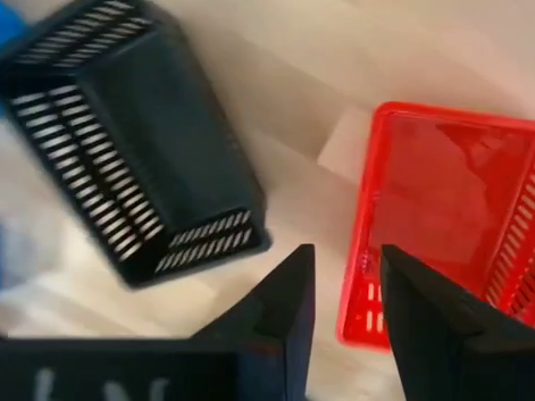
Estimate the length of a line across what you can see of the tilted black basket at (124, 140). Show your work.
Physical size ≈ 10.7 cm
Opposite edges: (62, 192), (215, 94)
Size in the image = √((215 − 62)² + (192 − 94)²) = 182 px
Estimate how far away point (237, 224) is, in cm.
23.8
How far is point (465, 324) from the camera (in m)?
0.061
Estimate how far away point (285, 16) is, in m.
0.196
